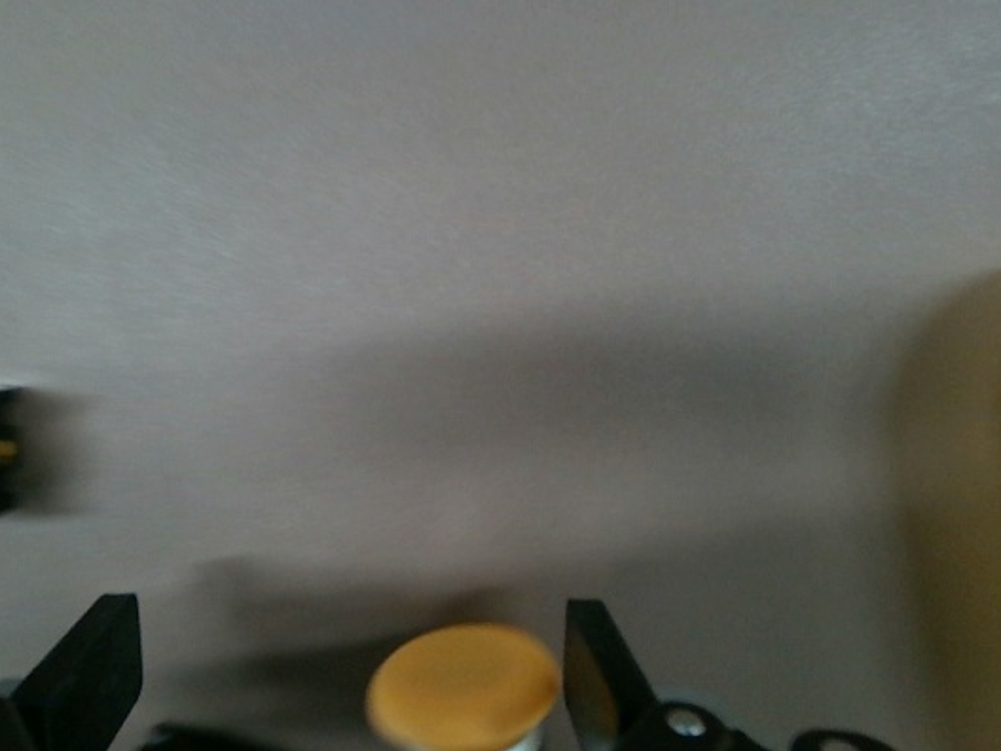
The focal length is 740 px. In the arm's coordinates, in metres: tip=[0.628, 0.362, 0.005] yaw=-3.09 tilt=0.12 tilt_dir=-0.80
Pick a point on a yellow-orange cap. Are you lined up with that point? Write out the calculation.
Yellow-orange cap: pixel (461, 691)
Spot straight below the gripper: (366, 601)
Error right in the image ≈ 0.023 m
Error up in the image ≈ -0.010 m
Image right, in the arm's axes = (cos(yaw), sin(yaw)) = (cos(-3.09), sin(-3.09)) = (-0.999, -0.052)
Image up, in the arm's axes = (-sin(yaw), cos(yaw)) = (0.052, -0.999)
Move = error right × image right + error up × image up = 0.023 × (-0.999, -0.052) + (-0.010) × (0.052, -0.999) = (-0.023, 0.009) m
New position = tip + move = (0.628, 0.362) + (-0.023, 0.009) = (0.605, 0.371) m
Length of the move = √((-0.023)² + 0.009²) = 0.025 m
Lined up (within 0.02 m)? 0.025 ≥ 0.02, so no
